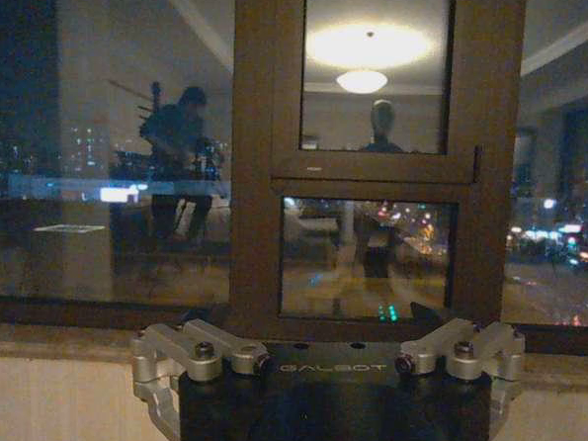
In this photo, does the surface at <417, 184> lie less than 50 cm from the point the shot was taken from? Return a boolean.
false
Give the depth of the surface at <570, 260> relative to the camera.
I'd estimate 80.6 cm.
Tell me the distance from the camera to the surface at <397, 217>.
Around 80.7 cm.
Guess how far the surface at <389, 320> is from the lens.
The depth is 82.8 cm.
Is distance camera to the surface at <310, 294> smaller than 64 cm? Return a boolean.
false
distance camera the surface at <494, 161>
Maybe 76.8 cm.
